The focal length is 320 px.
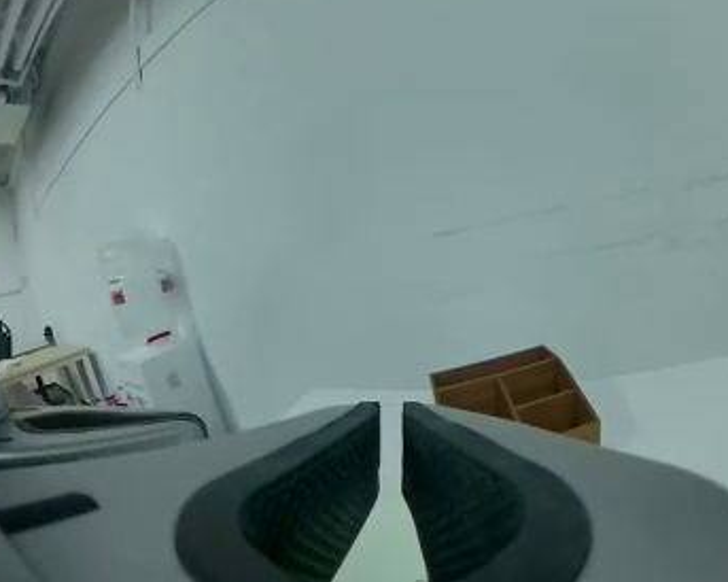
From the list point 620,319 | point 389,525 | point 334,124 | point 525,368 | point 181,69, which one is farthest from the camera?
point 181,69

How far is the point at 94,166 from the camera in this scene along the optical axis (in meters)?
1.501

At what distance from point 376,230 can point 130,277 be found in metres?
1.018

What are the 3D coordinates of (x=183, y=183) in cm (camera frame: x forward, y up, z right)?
(113.7, 40.2, -71.9)

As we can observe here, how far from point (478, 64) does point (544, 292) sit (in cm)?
56.1

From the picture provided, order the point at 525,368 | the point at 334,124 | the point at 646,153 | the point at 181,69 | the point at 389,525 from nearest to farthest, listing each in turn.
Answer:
the point at 389,525, the point at 525,368, the point at 646,153, the point at 334,124, the point at 181,69

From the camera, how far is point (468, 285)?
0.769m

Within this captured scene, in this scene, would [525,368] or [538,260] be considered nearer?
[525,368]

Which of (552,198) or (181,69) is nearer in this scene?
(552,198)

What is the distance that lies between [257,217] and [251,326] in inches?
15.61

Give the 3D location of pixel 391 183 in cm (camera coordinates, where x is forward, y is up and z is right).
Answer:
(78.0, 27.1, 6.9)

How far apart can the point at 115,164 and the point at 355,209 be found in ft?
4.729

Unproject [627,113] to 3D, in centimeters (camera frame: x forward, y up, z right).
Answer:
(49.7, 36.6, 56.9)

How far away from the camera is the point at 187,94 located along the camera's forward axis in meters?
1.021

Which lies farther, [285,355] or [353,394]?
[285,355]

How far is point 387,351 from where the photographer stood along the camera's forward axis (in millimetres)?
923

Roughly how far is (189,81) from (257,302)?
2.927 feet

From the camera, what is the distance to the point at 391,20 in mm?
650

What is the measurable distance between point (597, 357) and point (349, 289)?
677mm

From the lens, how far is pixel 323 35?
73.7 cm

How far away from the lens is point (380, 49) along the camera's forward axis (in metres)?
0.686

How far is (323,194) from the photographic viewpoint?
87.4cm

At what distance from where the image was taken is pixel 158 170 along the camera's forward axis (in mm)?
1199
